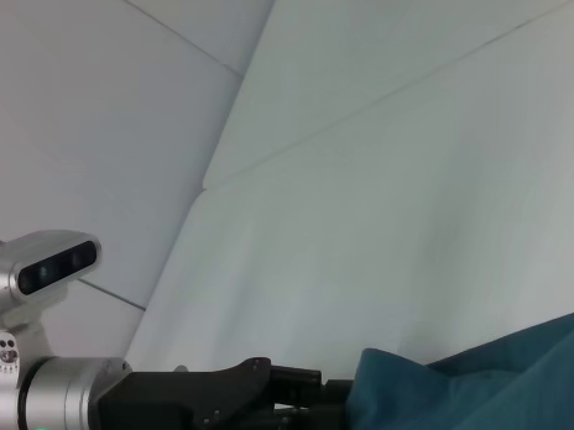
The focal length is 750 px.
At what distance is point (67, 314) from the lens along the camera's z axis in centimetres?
95.6

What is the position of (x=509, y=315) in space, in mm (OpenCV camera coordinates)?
(124, 56, 419)

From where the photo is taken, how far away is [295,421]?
42.9 centimetres

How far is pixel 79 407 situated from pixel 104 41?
2.222 feet

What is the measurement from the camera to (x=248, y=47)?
3.751ft

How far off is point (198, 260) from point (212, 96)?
295 millimetres

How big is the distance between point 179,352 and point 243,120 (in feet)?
1.155

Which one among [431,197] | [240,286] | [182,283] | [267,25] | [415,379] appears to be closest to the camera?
[415,379]

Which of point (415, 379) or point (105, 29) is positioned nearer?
point (415, 379)

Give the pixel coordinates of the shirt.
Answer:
(570, 402)

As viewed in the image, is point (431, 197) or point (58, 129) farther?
point (58, 129)

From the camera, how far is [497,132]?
0.510 m

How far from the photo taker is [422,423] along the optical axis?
15.83 inches

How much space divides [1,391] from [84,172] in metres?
0.548

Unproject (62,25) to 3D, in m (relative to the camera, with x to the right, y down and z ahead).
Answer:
(-0.294, -0.250, 0.996)

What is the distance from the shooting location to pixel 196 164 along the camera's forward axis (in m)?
1.072

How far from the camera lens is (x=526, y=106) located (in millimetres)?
496

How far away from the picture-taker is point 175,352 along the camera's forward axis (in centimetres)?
83.2
